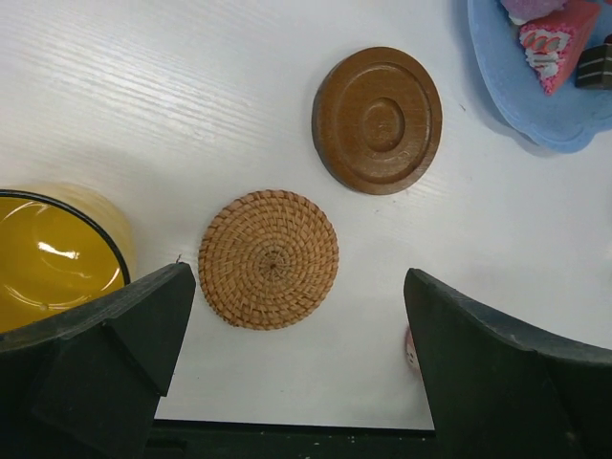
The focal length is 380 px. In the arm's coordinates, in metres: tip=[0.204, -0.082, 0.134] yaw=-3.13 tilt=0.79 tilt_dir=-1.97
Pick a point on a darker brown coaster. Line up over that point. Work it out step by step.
Darker brown coaster: at (377, 114)
Spot straight below the gripper: (240, 227)
Error right in the picture ≈ 0.107 m
Error up in the picture ≈ 0.081 m
Picture right, in the arm's axes = (cos(yaw), sin(yaw)) = (cos(-3.13), sin(-3.13)) = (-1.000, -0.012)
Picture up, in the arm's axes = (-sin(yaw), cos(yaw)) = (0.012, -1.000)
Move = error right × picture right + error up × picture up = 0.107 × (-1.000, -0.012) + 0.081 × (0.012, -1.000) = (-0.106, -0.082) m
New position = tip + move = (0.204, -0.082) + (-0.106, -0.082) = (0.098, -0.164) m
Length of the move = √((-0.106)² + (-0.082)²) = 0.134 m
Lined up before moving (within 0.02 m)? 0.134 ≥ 0.02, so no
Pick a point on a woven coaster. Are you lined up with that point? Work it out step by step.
Woven coaster: at (269, 251)
Spot straight below the gripper: (240, 227)
Error right in the picture ≈ 0.021 m
Error up in the picture ≈ -0.019 m
Picture right, in the arm's axes = (cos(yaw), sin(yaw)) = (cos(-3.13), sin(-3.13)) = (-1.000, -0.012)
Picture up, in the arm's axes = (-sin(yaw), cos(yaw)) = (0.012, -1.000)
Move = error right × picture right + error up × picture up = 0.021 × (-1.000, -0.012) + (-0.019) × (0.012, -1.000) = (-0.021, 0.019) m
New position = tip + move = (0.204, -0.082) + (-0.021, 0.019) = (0.183, -0.063) m
Length of the move = √((-0.021)² + 0.019²) = 0.028 m
Lined up (within 0.02 m)? 0.028 ≥ 0.02, so no
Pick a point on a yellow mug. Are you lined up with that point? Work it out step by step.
Yellow mug: at (67, 243)
Spot straight below the gripper: (240, 227)
Error right in the picture ≈ -0.107 m
Error up in the picture ≈ -0.005 m
Picture right, in the arm's axes = (cos(yaw), sin(yaw)) = (cos(-3.13), sin(-3.13)) = (-1.000, -0.012)
Picture up, in the arm's axes = (-sin(yaw), cos(yaw)) = (0.012, -1.000)
Move = error right × picture right + error up × picture up = -0.107 × (-1.000, -0.012) + (-0.005) × (0.012, -1.000) = (0.107, 0.006) m
New position = tip + move = (0.204, -0.082) + (0.107, 0.006) = (0.311, -0.076) m
Length of the move = √(0.107² + 0.006²) = 0.107 m
Lined up (within 0.02 m)? 0.107 ≥ 0.02, so no
